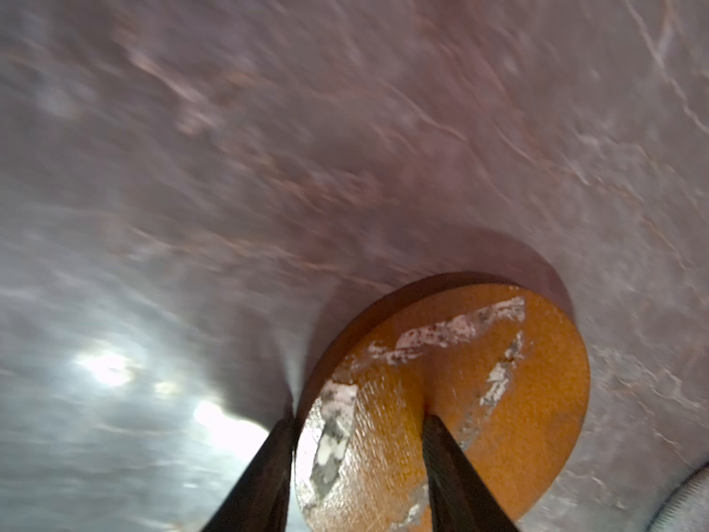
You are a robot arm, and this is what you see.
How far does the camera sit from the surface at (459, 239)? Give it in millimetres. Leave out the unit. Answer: 94
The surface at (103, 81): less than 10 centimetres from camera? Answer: yes
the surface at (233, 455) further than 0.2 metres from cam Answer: no
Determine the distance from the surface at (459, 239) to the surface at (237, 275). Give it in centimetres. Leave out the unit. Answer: 6.6
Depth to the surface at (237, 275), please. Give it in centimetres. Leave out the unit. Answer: 8.2
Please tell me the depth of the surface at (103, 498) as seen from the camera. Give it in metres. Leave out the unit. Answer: 0.090
